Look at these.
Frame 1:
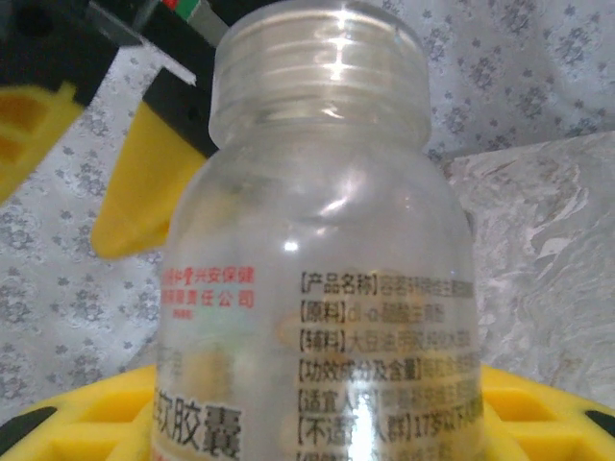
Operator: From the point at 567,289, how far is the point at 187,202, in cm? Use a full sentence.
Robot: The distance separating the point at 567,289 and the point at 187,202 is roughly 36.7 cm.
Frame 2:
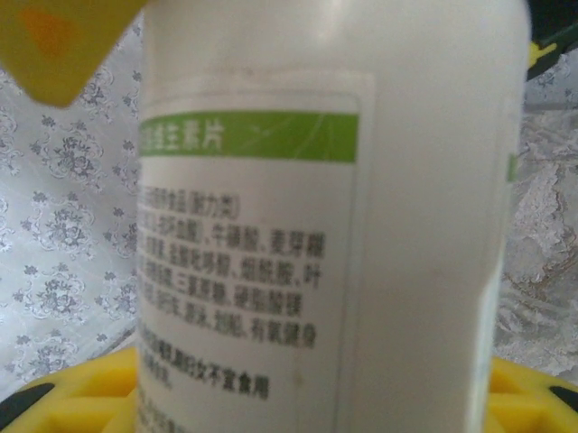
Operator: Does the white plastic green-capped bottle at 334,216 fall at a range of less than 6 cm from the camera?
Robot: Yes
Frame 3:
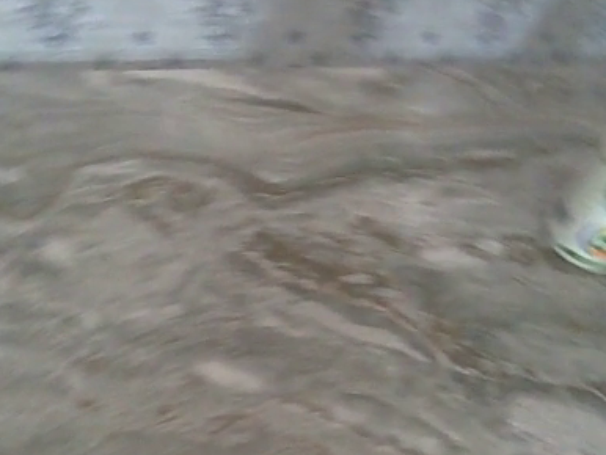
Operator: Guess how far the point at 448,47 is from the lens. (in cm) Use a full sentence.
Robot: The point at 448,47 appears at a camera distance of 53.9 cm.
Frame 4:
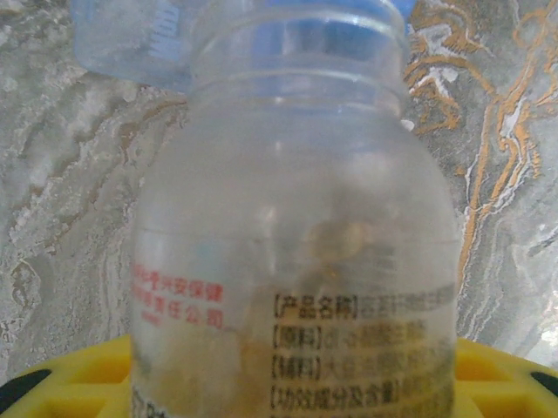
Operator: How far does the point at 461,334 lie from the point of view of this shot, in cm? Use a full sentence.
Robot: Measured from the camera, the point at 461,334 is 10.9 cm away.
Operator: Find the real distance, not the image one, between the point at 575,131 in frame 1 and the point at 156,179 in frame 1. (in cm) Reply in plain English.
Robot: Straight-line distance, the point at 575,131 in frame 1 to the point at 156,179 in frame 1: 64.4 cm.
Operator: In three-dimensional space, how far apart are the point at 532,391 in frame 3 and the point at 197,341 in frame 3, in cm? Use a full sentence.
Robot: The estimated distance from the point at 197,341 in frame 3 to the point at 532,391 in frame 3 is 16.9 cm.
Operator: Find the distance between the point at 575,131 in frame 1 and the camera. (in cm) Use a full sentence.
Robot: The camera depth at the point at 575,131 in frame 1 is 57.0 cm.
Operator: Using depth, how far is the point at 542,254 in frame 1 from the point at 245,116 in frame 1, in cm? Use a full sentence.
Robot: The vector from the point at 542,254 in frame 1 to the point at 245,116 in frame 1 has a length of 39.3 cm.
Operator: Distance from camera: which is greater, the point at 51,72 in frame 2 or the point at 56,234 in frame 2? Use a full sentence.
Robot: Between the point at 56,234 in frame 2 and the point at 51,72 in frame 2, the one that lies farther from the camera is the point at 56,234 in frame 2.
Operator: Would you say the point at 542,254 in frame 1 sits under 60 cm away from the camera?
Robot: Yes
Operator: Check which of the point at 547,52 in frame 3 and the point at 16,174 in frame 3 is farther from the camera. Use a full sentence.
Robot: Of the point at 547,52 in frame 3 and the point at 16,174 in frame 3, the camera is farther from the point at 547,52 in frame 3.
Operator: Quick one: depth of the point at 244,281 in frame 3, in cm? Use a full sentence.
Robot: The distance between the camera and the point at 244,281 in frame 3 comes out to 32.1 cm.
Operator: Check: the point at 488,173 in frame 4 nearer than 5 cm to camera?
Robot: No
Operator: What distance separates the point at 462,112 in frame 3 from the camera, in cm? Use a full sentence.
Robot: By my estimate, the point at 462,112 in frame 3 is 48.2 cm from the camera.
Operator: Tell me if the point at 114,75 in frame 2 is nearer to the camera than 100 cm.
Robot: Yes
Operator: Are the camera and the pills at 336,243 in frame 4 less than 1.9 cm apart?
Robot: No
